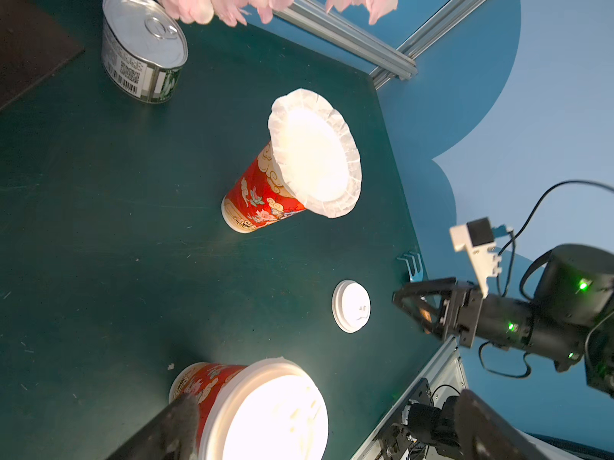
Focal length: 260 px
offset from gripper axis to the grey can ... left by 187 mm; up by 137 mm
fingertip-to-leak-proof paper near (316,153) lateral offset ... left by 10 mm
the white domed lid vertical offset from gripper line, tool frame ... down by 80 mm
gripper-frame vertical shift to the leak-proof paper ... up by 51 mm
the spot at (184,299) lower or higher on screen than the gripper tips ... higher
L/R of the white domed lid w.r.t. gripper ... left
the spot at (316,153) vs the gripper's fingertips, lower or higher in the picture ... higher
